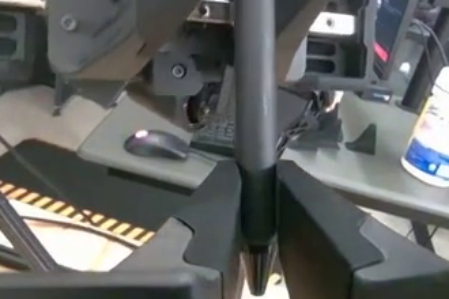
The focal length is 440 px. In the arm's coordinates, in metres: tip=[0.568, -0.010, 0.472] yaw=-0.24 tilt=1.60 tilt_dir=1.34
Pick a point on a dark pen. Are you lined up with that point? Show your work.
Dark pen: at (253, 19)
Where the gripper would land if lowered straight down: (263, 176)
Offset right in the image ≈ -0.011 m
Offset up in the image ≈ 0.003 m
Image right, in the arm's axes = (cos(yaw), sin(yaw)) = (cos(-0.24), sin(-0.24)) = (0.971, -0.238)
Image up, in the arm's axes = (-sin(yaw), cos(yaw)) = (0.238, 0.971)
Move = offset right × image right + offset up × image up = -0.011 × (0.971, -0.238) + 0.003 × (0.238, 0.971) = (-0.010, 0.006) m
Goal = tip + move = (0.568, -0.010) + (-0.010, 0.006) = (0.558, -0.004) m
Length of the move = √((-0.010)² + 0.006²) = 0.012 m
Lined up (within 0.02 m)? 0.012 < 0.02, so yes
